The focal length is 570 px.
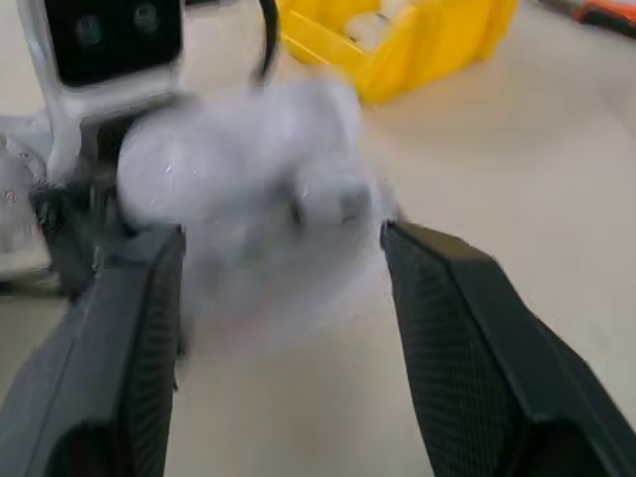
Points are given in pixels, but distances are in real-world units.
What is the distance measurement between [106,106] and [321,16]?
330 millimetres

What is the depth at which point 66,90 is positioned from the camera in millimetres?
166

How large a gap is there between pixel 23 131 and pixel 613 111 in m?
0.43

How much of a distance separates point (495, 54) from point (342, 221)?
17.93 inches

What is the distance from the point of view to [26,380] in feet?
0.20

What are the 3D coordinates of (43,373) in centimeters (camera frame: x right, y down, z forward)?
(-3.0, 1.5, 5.9)

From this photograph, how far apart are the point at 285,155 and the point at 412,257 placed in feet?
0.14

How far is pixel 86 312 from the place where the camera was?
0.215 feet

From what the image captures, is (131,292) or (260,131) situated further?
(260,131)

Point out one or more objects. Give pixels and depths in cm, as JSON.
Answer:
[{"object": "blurred white case", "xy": [250, 194], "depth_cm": 11.8}]

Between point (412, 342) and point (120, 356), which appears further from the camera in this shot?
point (412, 342)

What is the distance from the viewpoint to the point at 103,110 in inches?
7.09

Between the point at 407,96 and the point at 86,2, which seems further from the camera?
the point at 407,96

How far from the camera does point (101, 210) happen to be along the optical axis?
0.16 meters

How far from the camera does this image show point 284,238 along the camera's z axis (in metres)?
0.12

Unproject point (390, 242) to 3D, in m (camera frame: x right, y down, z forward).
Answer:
(0.013, 0.001, 0.106)

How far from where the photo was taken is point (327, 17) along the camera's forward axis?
47.2 centimetres

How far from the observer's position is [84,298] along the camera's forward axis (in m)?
0.07
